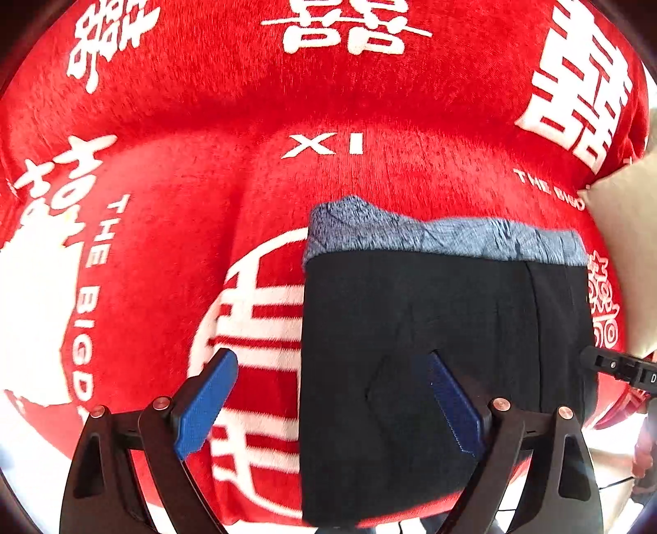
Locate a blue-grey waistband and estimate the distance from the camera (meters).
[444, 236], 0.152 meters
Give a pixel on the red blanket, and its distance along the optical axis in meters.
[205, 172], 0.263 meters
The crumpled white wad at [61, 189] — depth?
I can't tell, because I don't see any crumpled white wad.
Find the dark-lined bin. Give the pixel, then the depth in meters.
I can't tell, because I don't see any dark-lined bin.
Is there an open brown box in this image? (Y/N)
N
